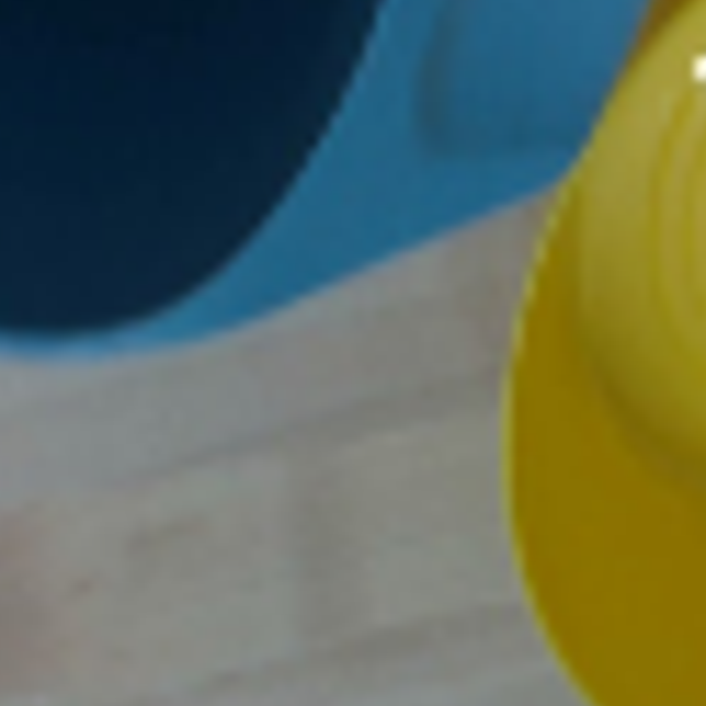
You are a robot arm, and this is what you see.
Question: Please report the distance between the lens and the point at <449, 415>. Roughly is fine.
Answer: 10 in

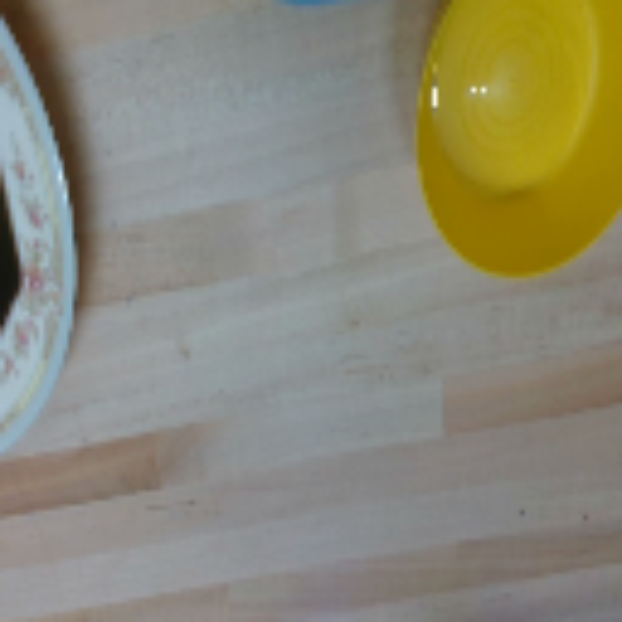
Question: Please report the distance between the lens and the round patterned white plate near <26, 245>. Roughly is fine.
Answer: 13 in

